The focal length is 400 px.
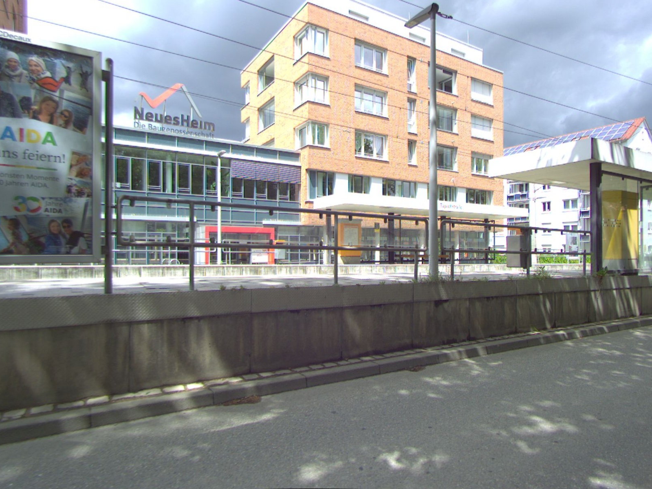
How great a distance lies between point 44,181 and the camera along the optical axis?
3409mm

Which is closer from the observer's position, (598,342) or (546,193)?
(598,342)

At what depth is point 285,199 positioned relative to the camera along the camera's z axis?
2387 centimetres

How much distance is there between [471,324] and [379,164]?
21.1 m

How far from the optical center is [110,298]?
3.56 m

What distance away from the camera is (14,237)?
330cm

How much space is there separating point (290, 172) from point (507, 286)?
18436 millimetres

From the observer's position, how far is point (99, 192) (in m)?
3.71

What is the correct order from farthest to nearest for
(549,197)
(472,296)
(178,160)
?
(549,197) → (178,160) → (472,296)

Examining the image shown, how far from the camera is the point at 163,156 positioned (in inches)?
810

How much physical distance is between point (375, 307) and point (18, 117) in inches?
164

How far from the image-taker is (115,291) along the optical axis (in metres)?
4.05

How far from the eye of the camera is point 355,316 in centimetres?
507

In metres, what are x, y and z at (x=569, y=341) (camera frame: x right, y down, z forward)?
(4.02, 1.55, 6.75)

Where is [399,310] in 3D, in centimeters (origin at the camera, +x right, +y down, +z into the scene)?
(99, 86, 548)

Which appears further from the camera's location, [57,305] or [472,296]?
[472,296]

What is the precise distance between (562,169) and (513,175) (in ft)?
3.50

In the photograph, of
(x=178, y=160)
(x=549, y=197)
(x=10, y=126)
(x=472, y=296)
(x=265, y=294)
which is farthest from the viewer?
(x=549, y=197)

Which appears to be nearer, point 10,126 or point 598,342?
point 10,126

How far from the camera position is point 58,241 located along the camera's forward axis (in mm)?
3441

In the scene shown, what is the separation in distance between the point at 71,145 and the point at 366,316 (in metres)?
3.66

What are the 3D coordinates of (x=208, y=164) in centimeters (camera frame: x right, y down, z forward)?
(-632, -411, 2139)

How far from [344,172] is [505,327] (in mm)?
19203
